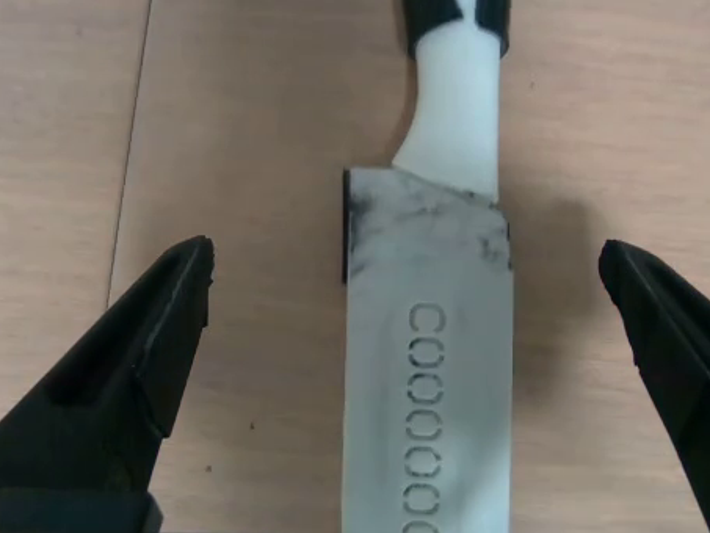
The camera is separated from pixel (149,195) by 16 centimeters.
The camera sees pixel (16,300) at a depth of 15 centimeters.
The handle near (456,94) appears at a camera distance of 15 centimeters.
